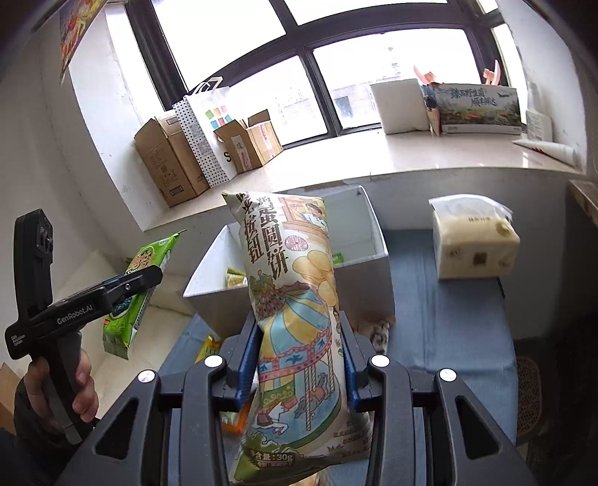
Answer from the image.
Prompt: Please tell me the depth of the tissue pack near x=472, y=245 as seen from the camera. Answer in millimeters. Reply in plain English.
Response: The estimated depth of the tissue pack near x=472, y=245 from the camera is 251 millimeters.

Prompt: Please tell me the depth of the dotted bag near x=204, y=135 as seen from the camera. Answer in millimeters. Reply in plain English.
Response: The estimated depth of the dotted bag near x=204, y=135 from the camera is 733 millimeters.

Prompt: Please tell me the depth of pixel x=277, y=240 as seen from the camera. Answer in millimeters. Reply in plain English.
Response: The estimated depth of pixel x=277, y=240 from the camera is 112 millimeters.

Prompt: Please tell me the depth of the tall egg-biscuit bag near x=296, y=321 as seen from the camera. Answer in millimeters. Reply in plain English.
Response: The estimated depth of the tall egg-biscuit bag near x=296, y=321 from the camera is 92 millimeters.

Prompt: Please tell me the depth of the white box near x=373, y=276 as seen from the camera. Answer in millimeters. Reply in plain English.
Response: The estimated depth of the white box near x=373, y=276 from the camera is 250 millimeters.

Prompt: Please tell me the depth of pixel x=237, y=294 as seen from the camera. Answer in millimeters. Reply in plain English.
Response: The estimated depth of pixel x=237, y=294 from the camera is 290 millimeters.

